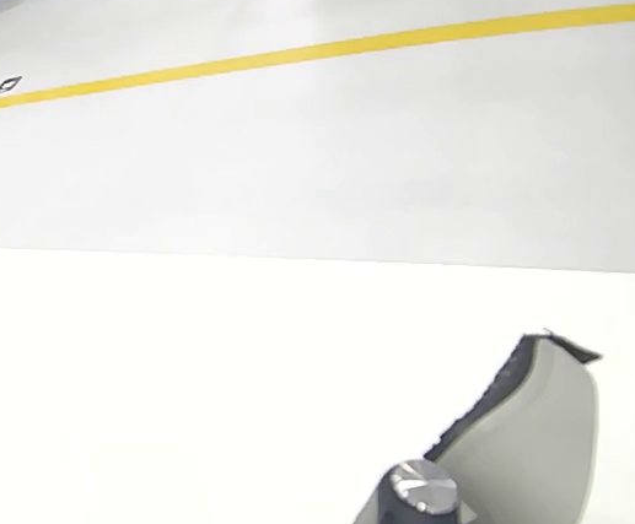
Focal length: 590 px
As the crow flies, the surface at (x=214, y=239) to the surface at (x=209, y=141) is 0.43 m.
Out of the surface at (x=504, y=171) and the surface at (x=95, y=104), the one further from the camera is the surface at (x=95, y=104).
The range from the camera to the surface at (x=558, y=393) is 0.09 m.
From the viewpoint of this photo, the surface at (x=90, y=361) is 0.45 m away.
